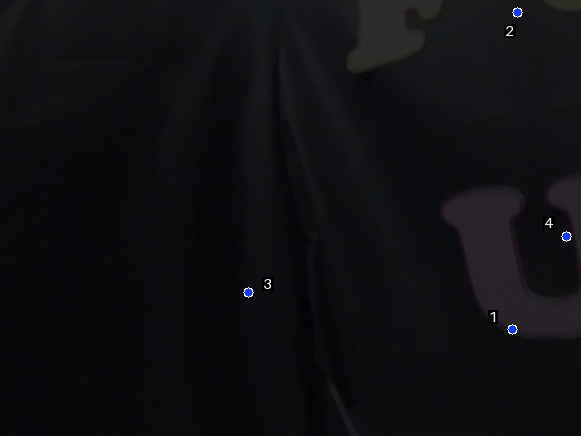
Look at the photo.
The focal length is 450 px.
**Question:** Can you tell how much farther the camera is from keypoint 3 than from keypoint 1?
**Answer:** Taking keypoint 1 as the reference, keypoint 3 is farther away by 220 mm.

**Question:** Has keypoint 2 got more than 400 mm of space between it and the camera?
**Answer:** Yes.

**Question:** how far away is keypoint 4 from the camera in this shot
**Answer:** Keypoint 4 has a depth from the camera of 669 mm.

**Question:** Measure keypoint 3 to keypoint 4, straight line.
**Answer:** The distance from keypoint 3 to keypoint 4 is 662 mm.

